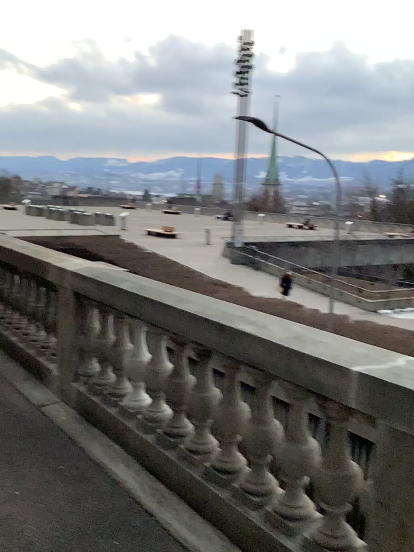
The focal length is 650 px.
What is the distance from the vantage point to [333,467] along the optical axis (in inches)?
107

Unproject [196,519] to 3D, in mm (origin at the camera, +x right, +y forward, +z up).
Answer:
(-55, 3326, -1252)

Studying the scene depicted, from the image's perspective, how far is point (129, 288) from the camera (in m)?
4.07

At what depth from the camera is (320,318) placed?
3080 mm

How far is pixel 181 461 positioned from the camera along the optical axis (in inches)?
144

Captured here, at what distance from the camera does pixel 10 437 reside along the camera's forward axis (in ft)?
13.7

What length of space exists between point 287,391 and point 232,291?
0.80 metres

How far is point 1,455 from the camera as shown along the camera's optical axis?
3.90 metres

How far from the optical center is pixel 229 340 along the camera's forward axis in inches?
125

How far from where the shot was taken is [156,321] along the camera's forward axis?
154 inches

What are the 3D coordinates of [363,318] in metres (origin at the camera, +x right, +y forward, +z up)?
(0.73, 3.06, -0.20)

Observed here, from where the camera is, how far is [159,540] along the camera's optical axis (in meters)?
3.11

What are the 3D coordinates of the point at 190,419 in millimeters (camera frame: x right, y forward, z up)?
(-97, 3711, -821)
